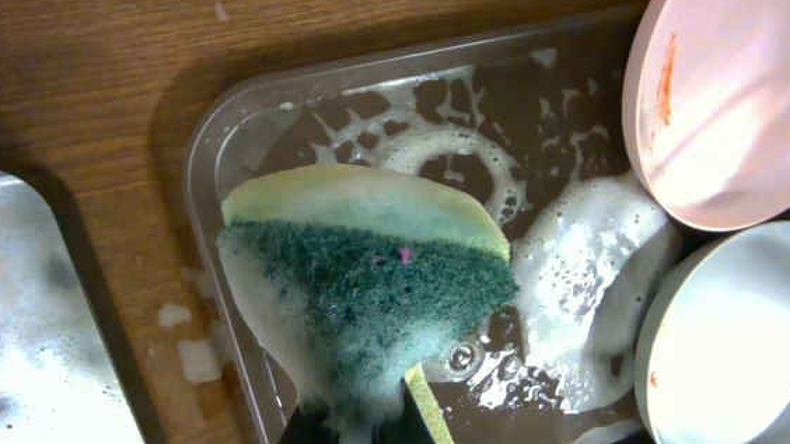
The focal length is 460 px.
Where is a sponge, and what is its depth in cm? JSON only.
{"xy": [364, 252], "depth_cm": 7.7}
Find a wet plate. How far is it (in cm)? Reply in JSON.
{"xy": [479, 112], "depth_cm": 24.3}
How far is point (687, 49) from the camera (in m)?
0.249
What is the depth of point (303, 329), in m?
0.076
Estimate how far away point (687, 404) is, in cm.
32.7
